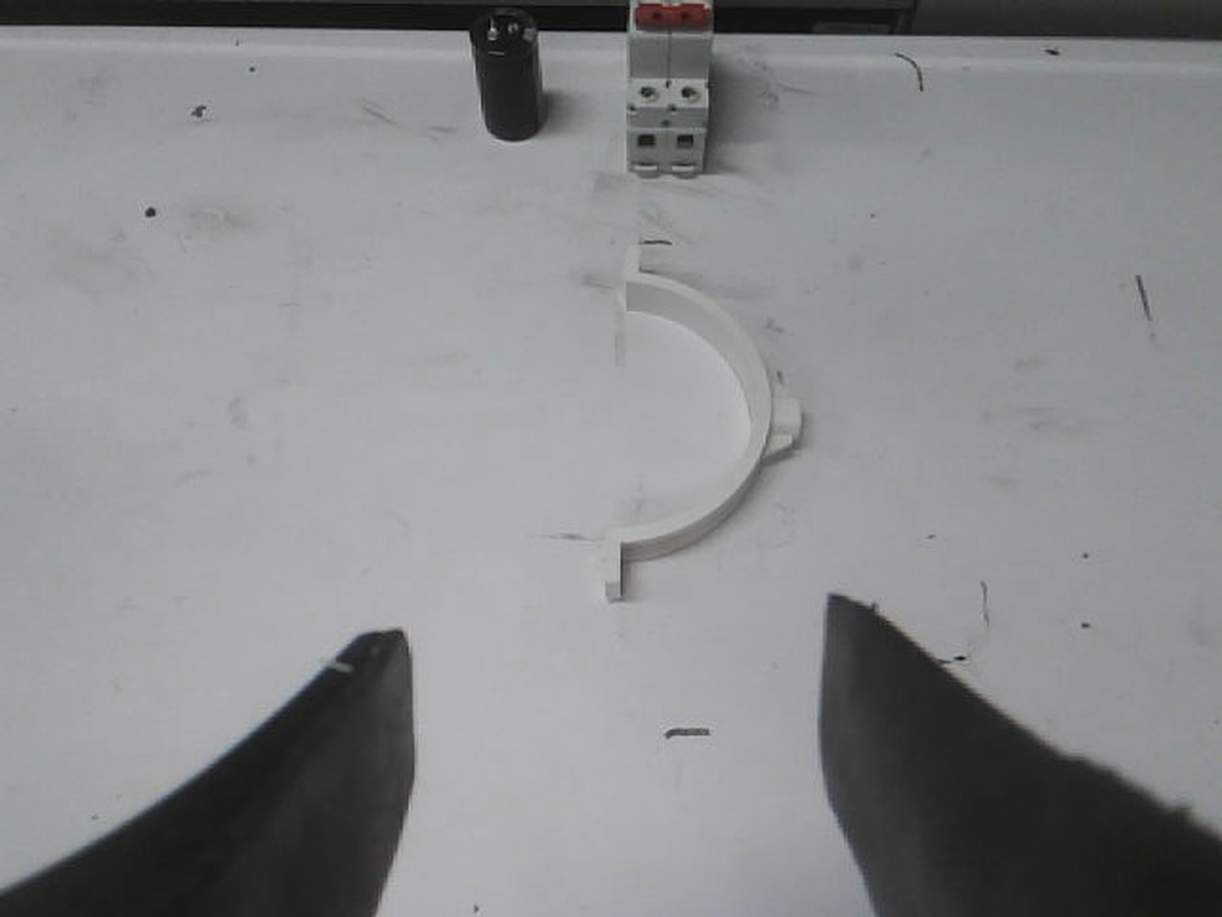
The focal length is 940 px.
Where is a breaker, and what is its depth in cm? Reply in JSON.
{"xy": [669, 33], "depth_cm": 39.3}
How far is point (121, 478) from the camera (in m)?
0.37
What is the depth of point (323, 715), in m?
0.09
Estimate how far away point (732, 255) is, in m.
0.42
